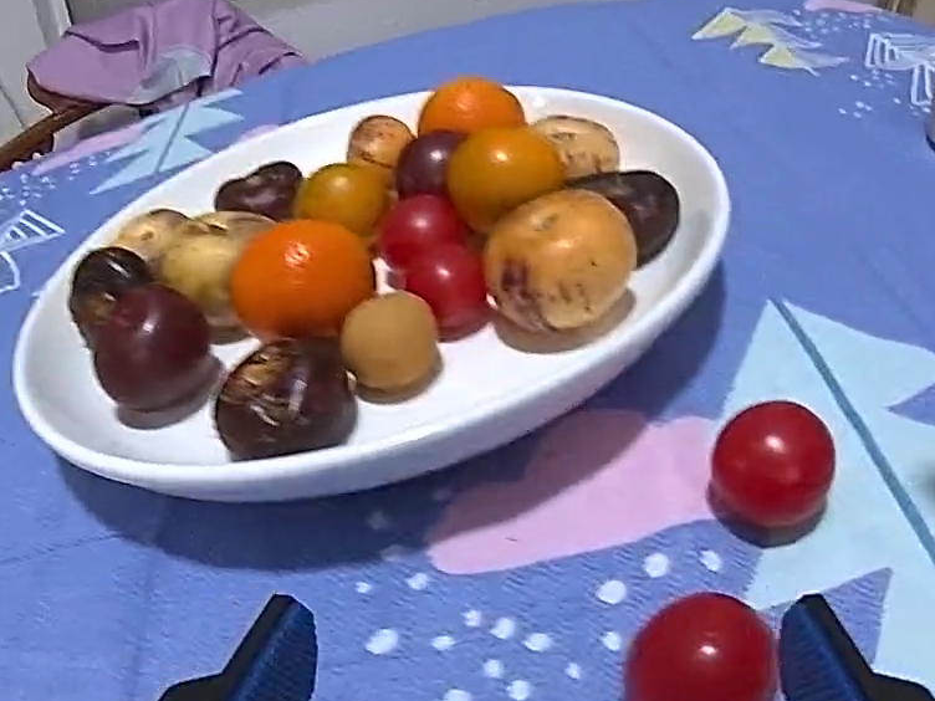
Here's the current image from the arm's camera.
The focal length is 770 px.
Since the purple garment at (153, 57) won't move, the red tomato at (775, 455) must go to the left in the image to meet it.
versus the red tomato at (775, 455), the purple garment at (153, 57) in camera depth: farther
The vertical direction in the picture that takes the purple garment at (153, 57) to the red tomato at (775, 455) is down.
